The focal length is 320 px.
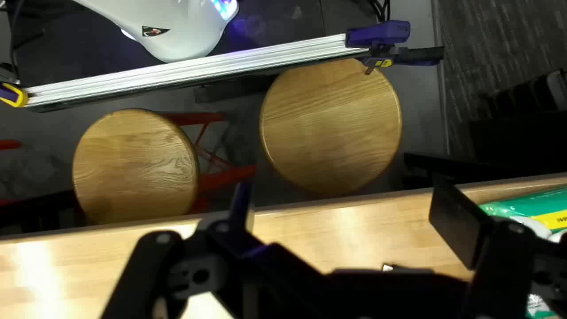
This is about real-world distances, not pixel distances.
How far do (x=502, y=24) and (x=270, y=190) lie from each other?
3.980 ft

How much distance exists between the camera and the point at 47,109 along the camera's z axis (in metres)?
0.56

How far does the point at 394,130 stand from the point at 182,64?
492mm

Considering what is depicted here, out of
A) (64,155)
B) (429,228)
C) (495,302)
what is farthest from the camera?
(64,155)

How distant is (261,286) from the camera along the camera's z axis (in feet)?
0.29

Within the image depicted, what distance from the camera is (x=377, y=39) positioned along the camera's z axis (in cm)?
44.2

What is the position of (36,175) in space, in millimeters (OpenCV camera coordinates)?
(-1237, 78, 1624)

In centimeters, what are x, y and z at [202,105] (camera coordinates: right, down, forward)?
(-37.2, -24.8, 148.4)

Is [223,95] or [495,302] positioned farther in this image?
[223,95]

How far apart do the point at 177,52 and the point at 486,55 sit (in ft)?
4.54

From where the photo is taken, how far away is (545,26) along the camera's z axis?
135.2cm

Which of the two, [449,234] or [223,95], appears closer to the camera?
[449,234]

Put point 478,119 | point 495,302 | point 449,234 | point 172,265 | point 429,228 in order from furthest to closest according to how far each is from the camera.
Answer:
point 478,119, point 429,228, point 449,234, point 172,265, point 495,302

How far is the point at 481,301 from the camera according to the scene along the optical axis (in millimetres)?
73

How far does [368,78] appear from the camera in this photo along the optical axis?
750mm

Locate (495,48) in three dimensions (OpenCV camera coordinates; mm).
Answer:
(893, -472, 1371)

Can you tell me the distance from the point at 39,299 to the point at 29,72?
36.5 centimetres

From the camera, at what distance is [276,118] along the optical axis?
0.78 metres

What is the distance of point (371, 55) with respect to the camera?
0.52 m

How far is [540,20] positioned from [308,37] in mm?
1405

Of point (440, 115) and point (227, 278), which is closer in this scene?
point (227, 278)

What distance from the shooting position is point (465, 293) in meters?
0.08

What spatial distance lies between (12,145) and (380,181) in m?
1.74
